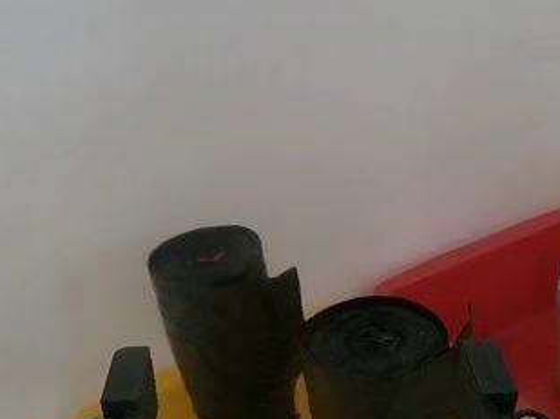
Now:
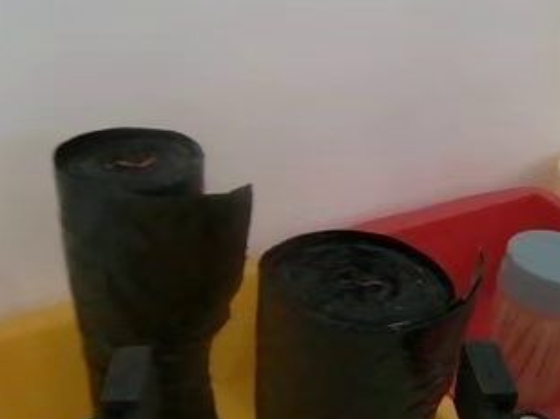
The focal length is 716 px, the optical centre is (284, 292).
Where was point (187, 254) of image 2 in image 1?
[256, 325]
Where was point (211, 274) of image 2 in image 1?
[278, 338]
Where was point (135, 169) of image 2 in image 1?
[208, 264]
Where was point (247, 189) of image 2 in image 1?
[293, 270]
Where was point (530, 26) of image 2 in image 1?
out of view
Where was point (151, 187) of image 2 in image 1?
[220, 278]
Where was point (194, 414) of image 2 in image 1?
out of view
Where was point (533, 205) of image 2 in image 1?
out of view
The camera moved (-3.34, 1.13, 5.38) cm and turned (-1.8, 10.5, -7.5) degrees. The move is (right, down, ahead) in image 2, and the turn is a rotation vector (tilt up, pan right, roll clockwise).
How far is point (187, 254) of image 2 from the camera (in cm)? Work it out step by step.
In image 1: (256, 325)
Lens distortion: small
Without the rotation = (256, 325) rotated by (1.8, -10.5, 7.5) degrees = (120, 290)
Disparity in x = 120 − 187 = -67 px
Pixels from centre = 120 − 284 = -164 px
Depth = (focal length × move right − pixels from centre × move ahead) ÷ disparity = (716 × (-3.34) − (-164) × 5.38) ÷ (-67) = (-2391.44 − (-882.32)) ÷ (-67) = -1509.12 ÷ (-67) = 22.5 cm
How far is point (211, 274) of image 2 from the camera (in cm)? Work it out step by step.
In image 1: (278, 338)
Lens distortion: small
Without the rotation = (278, 338) rotated by (1.8, -10.5, 7.5) degrees = (141, 306)
Disparity in x = 141 − 211 = -70 px
Pixels from centre = 141 − 284 = -143 px
Depth = (focal length × move right − pixels from centre × move ahead) ÷ disparity = (716 × (-3.34) − (-143) × 5.38) ÷ (-70) = (-2391.44 − (-769.34)) ÷ (-70) = -1622.1 ÷ (-70) = 23.2 cm
